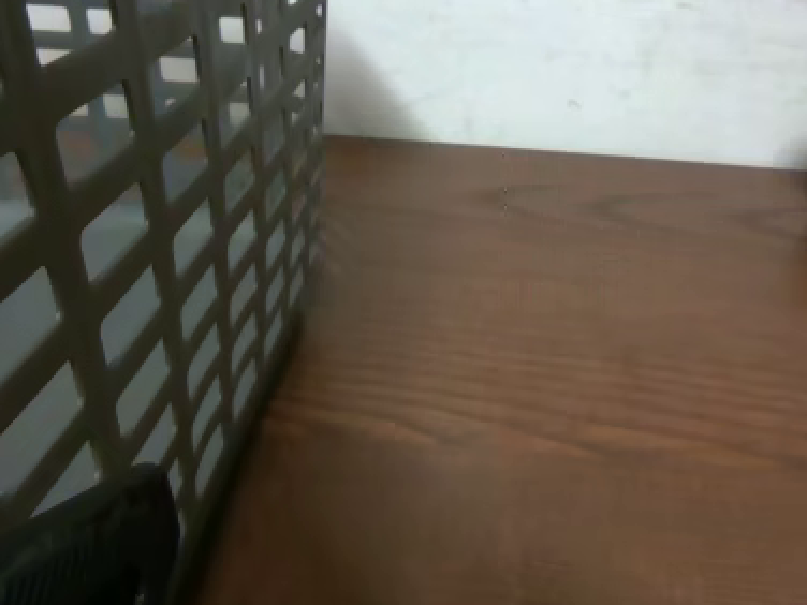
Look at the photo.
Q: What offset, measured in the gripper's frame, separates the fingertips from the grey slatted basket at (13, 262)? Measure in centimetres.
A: left: 8.1cm, up: 2.1cm, forward: 3.3cm
